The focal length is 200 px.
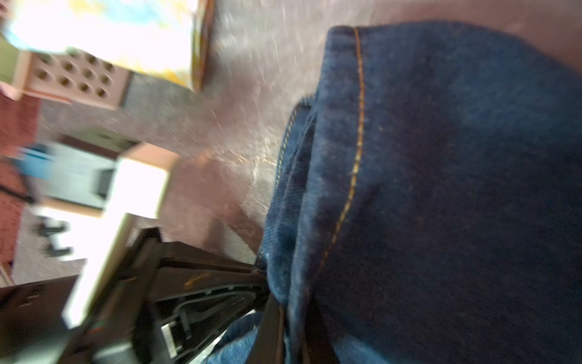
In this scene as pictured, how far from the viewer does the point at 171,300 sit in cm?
12.1

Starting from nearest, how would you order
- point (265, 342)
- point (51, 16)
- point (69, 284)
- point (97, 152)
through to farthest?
1. point (265, 342)
2. point (97, 152)
3. point (69, 284)
4. point (51, 16)

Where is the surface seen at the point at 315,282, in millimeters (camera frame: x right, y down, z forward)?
(12, 42, 86)

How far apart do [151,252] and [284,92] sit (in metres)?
0.150

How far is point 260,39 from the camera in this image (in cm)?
17.9

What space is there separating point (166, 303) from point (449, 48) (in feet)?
0.660

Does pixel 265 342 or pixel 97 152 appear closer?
pixel 265 342

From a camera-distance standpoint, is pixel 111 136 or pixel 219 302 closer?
pixel 111 136

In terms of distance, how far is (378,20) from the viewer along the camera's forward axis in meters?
0.141

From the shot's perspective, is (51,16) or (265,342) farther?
(51,16)

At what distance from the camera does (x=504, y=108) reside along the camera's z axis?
9.1 centimetres

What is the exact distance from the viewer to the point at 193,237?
8.12 inches

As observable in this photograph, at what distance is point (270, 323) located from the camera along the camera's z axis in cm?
6.9

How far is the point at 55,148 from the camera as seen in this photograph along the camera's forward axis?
3.52 inches

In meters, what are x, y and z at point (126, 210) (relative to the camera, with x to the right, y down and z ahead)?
(-0.077, 0.015, 0.098)

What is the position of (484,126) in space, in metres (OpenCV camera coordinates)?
(0.089, -0.021, 0.092)

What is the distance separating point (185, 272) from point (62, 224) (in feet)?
0.220

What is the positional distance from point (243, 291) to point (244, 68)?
172 mm

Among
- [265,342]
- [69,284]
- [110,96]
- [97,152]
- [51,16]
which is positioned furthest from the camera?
[110,96]

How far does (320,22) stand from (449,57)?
0.096m

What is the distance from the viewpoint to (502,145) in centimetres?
9.1

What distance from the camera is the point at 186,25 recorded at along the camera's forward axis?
175mm

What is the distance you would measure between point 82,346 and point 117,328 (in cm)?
1.3
